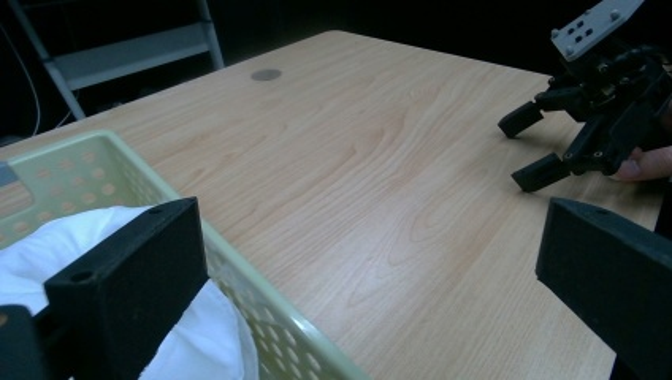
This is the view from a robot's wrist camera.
Prompt: At what distance from the camera does point x=289, y=132 appear?
Response: Point x=289, y=132 sits about 41.3 centimetres away.

Prompt: Where in the image do you see the cloth, and how far from the camera (in centimetres)?
Response: x=198, y=339, 16.7 centimetres

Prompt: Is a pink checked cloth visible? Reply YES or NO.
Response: NO

Prompt: Farther one, point x=626, y=317 or point x=297, y=189?
Response: Looks like point x=297, y=189.

